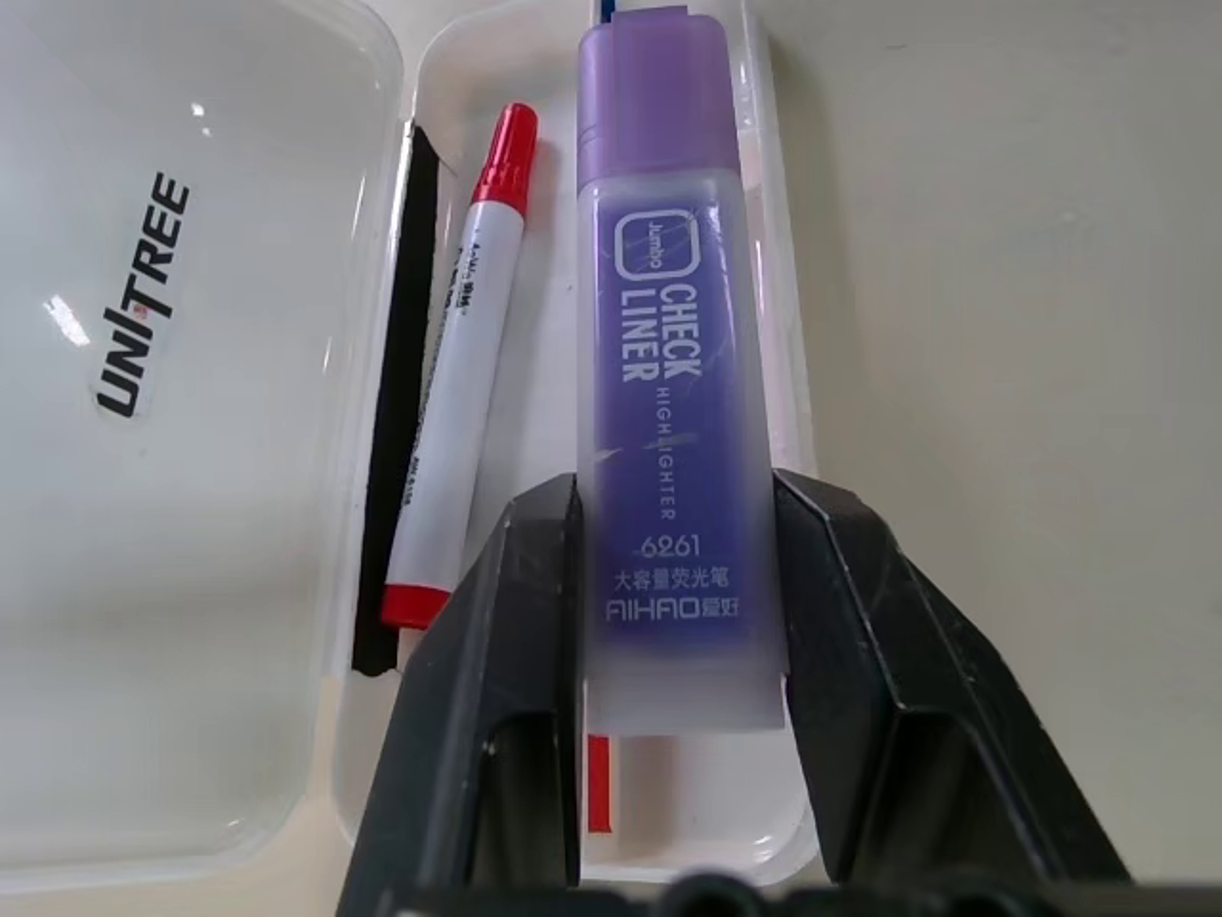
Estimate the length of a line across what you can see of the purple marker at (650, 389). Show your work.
Actual size ~ 2.2 cm
Opposite edges: (580, 392), (763, 385)
Size in the image = sqrt((763 - 580)**2 + (392 - 385)**2) = 183 px
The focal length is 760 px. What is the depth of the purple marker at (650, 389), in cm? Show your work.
Distance = focal length * actual size / size in the image = 760 * 2.2 / 183 = 9.1 cm
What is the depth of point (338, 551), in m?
0.155
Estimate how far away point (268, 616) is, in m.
0.142
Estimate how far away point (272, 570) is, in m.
0.145
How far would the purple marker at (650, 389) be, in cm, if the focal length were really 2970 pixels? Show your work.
Distance = focal length * actual size / size in the image = 2970 * 2.2 / 183 = 35.7 cm
